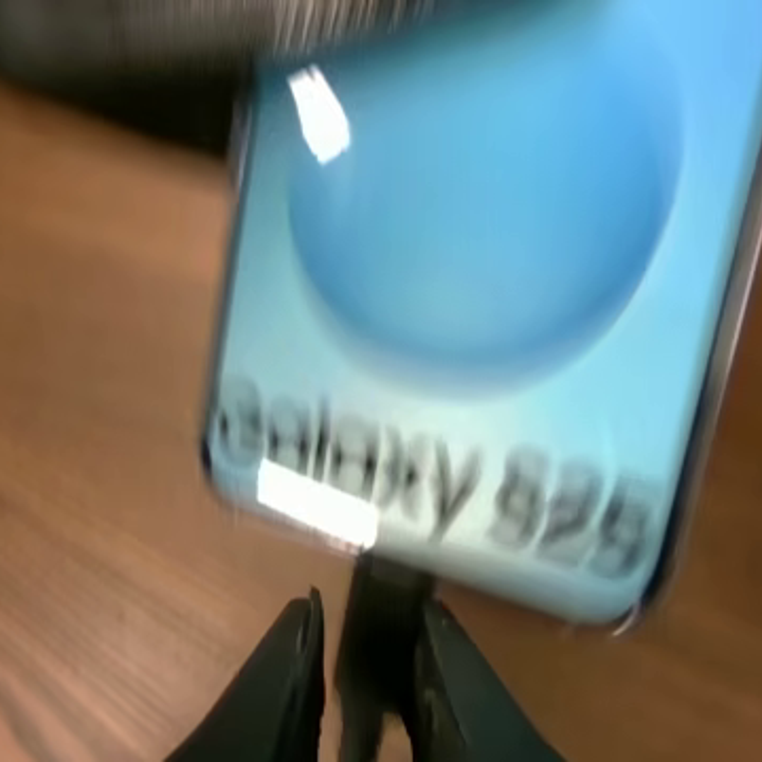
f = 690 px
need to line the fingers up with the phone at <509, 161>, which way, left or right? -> right
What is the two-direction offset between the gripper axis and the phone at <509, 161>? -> right 1.7 cm, up 6.0 cm
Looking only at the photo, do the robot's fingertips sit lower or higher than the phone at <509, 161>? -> lower
